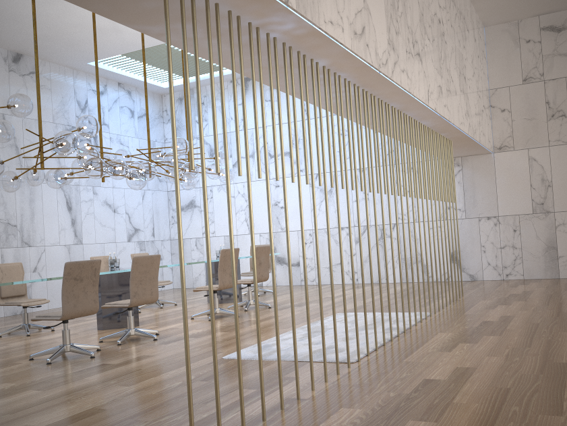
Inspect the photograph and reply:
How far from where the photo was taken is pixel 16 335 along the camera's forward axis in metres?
8.20

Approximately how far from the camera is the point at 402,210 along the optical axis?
6609 mm

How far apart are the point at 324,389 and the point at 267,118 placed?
10.5 m

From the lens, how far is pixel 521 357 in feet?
15.8

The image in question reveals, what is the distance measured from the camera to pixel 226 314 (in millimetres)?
8674

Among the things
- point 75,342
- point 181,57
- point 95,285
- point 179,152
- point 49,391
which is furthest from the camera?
point 181,57

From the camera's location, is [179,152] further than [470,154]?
No

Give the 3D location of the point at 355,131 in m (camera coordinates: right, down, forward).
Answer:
(1.58, -1.78, 13.10)

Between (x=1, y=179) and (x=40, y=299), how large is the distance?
5.93ft

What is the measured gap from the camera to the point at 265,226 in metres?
14.1

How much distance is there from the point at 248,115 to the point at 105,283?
23.5 feet

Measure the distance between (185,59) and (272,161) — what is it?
10911 mm

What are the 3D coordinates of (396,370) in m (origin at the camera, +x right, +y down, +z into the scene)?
(0.87, 1.23, 4.63)

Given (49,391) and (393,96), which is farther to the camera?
(393,96)

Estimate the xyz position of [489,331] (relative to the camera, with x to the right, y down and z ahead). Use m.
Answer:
(2.11, 1.21, 6.12)

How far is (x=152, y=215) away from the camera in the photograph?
1476 cm

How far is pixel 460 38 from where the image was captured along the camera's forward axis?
929cm

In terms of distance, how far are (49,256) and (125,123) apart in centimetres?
390

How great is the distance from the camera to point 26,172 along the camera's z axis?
7.87 m

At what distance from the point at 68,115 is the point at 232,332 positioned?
754cm

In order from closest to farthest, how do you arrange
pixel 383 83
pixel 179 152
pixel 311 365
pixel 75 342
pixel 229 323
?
pixel 311 365
pixel 383 83
pixel 75 342
pixel 229 323
pixel 179 152

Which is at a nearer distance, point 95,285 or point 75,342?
point 95,285

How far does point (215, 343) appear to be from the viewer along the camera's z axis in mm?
3149
